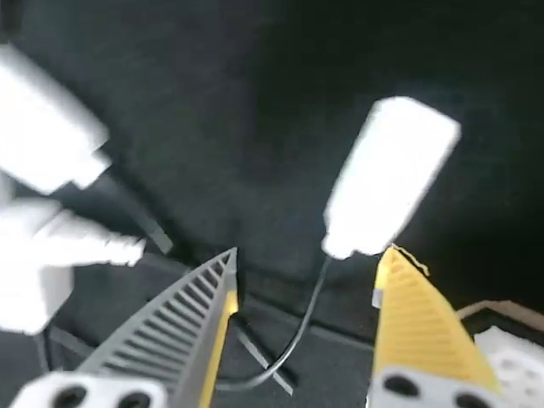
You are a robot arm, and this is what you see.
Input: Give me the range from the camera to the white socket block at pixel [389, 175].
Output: ~107 mm
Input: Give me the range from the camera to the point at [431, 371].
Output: ~81 mm
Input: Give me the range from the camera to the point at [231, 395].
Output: ~203 mm
